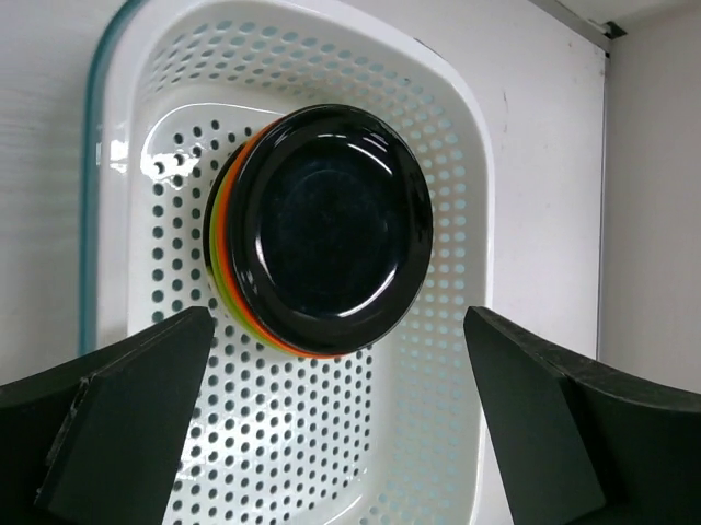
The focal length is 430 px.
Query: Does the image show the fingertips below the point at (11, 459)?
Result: no
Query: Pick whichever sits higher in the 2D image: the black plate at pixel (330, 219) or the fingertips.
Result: the black plate at pixel (330, 219)
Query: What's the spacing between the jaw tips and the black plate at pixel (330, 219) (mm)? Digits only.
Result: 117
